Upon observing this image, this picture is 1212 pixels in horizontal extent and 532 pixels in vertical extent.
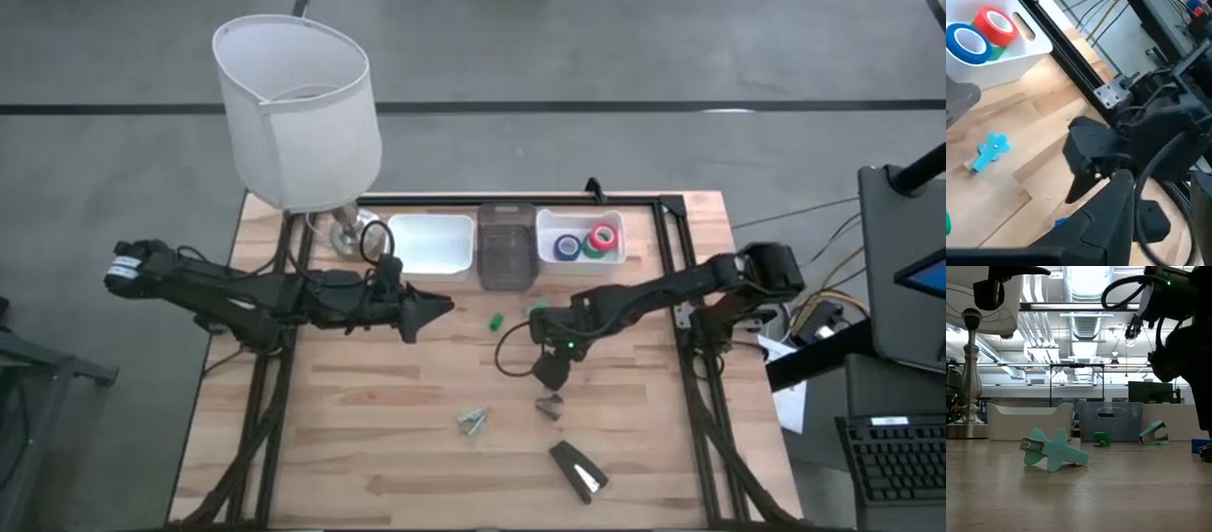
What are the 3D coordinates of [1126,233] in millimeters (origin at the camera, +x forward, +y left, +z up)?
(84, -13, -28)

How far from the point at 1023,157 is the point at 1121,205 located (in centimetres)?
41.1

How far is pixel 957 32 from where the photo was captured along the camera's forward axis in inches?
17.81

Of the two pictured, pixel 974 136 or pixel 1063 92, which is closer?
pixel 974 136

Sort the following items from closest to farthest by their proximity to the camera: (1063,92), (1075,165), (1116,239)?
(1116,239) < (1075,165) < (1063,92)

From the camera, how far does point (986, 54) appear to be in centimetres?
46.6

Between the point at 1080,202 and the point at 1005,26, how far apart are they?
310 mm

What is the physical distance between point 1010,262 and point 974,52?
0.464m

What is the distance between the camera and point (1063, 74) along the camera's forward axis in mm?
676

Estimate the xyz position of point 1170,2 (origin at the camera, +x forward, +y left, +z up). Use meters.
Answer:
(1.091, -0.339, 0.486)

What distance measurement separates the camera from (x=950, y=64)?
39.0cm

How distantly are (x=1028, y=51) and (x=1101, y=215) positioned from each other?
513 mm

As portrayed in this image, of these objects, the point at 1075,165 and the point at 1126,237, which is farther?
the point at 1075,165

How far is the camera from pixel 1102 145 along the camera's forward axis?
0.339 metres

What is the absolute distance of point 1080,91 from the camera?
0.680 metres

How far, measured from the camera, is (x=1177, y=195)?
0.667 m

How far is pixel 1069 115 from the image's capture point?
609 millimetres

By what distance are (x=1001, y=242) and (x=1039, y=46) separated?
31.6 centimetres

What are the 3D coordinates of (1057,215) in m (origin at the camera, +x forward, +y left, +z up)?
(0.460, 0.030, -0.120)

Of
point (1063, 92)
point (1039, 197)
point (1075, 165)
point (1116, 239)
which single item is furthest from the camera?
point (1063, 92)

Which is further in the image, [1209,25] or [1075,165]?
[1209,25]

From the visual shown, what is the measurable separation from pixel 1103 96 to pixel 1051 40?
0.536ft

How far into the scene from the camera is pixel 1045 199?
0.464 metres
